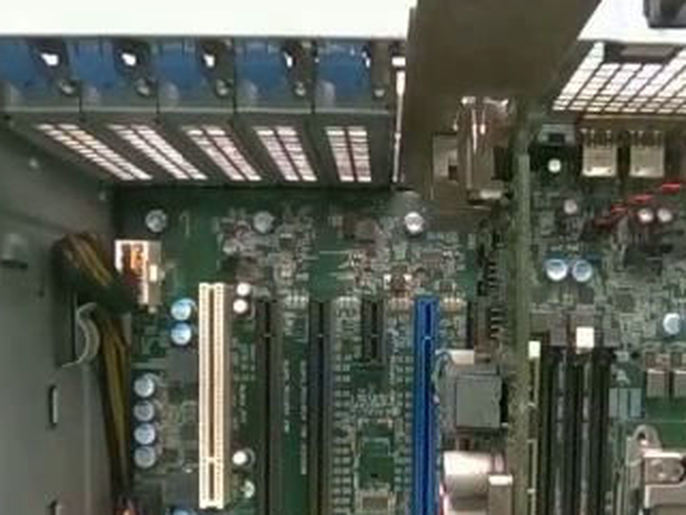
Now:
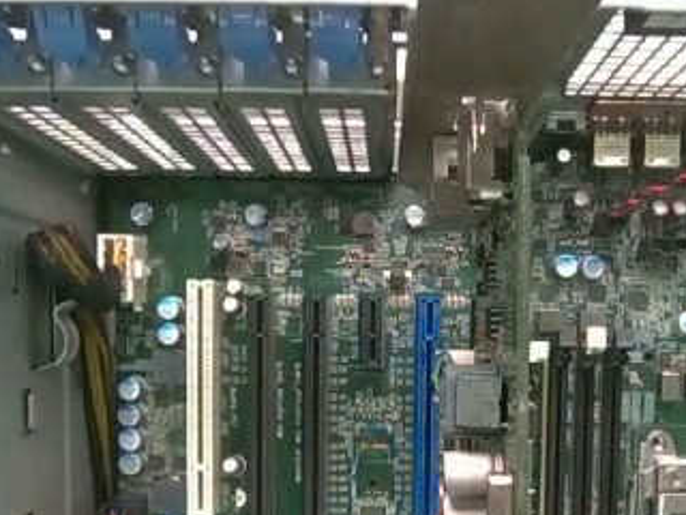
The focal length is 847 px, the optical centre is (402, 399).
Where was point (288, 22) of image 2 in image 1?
[297, 48]
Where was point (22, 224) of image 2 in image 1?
[48, 232]
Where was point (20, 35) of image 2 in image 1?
[52, 60]
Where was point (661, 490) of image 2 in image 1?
[647, 481]
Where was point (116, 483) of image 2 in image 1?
[132, 475]
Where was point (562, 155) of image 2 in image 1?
[553, 165]
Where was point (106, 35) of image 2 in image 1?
[130, 60]
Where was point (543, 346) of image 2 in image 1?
[535, 346]
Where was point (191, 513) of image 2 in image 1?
[203, 503]
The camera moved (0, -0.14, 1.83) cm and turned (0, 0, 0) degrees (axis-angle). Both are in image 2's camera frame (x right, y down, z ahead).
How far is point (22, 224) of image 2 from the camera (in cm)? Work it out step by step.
In image 1: (48, 232)
Lens distortion: small
Corrected for the turn = (48, 232) rotated by (0, 0, 0) degrees = (48, 232)
Disparity in x = 48 − 22 = 26 px
Pixels from centre = 48 − 402 = -354 px
Depth = (focal length × move right − pixels from centre × move ahead) / disparity = (847 × 0 − (-354) × 1.83) / 26 = (0 − (-647.82)) / 26 = 647.82 / 26 = 24.9 cm
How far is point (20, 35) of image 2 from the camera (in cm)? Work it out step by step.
In image 1: (52, 60)
Lens distortion: small
Corrected for the turn = (52, 60) rotated by (0, 0, 0) degrees = (52, 60)
Disparity in x = 52 − 20 = 32 px
Pixels from centre = 52 − 402 = -350 px
Depth = (focal length × move right − pixels from centre × move ahead) / disparity = (847 × 0 − (-350) × 1.83) / 32 = (0 − (-640.5)) / 32 = 640.5 / 32 = 20.0 cm
